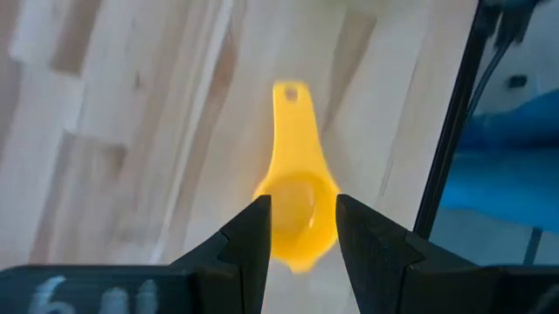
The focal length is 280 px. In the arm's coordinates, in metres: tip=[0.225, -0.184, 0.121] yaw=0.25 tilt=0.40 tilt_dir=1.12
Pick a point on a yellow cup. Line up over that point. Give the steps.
Yellow cup: at (296, 209)
Where the gripper would land: (251, 175)
Offset right in the picture ≈ 0.034 m
Offset up in the picture ≈ -0.027 m
Picture right, in the arm's axes = (cos(yaw), sin(yaw)) = (cos(0.25), sin(0.25)) = (0.969, 0.247)
Picture up, in the arm's axes = (-sin(yaw), cos(yaw)) = (-0.247, 0.969)
Move = offset right × picture right + offset up × picture up = 0.034 × (0.969, 0.247) + (-0.027) × (-0.247, 0.969) = (0.040, -0.018) m
Goal = tip + move = (0.225, -0.184) + (0.040, -0.018) = (0.265, -0.202) m
Length of the move = √(0.040² + (-0.018)²) = 0.044 m
Lined up before the move (within 0.02 m)? 0.044 ≥ 0.02, so no
